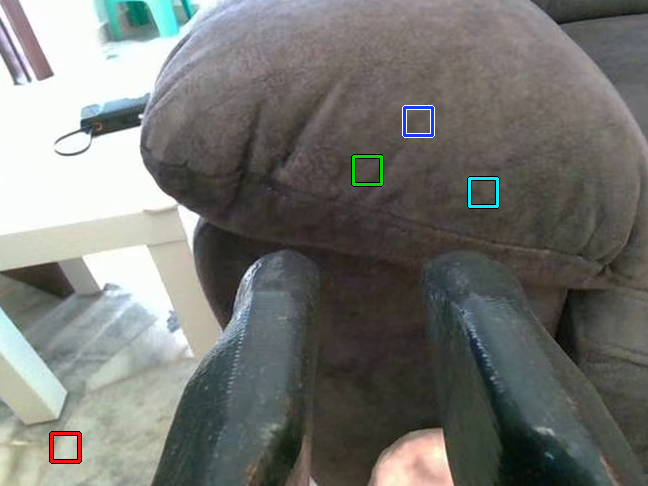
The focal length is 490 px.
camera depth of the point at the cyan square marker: 194 mm
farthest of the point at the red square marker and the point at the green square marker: the point at the red square marker
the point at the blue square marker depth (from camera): 188 mm
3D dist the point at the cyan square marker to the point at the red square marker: 775 mm
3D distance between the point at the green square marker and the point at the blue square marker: 28 mm
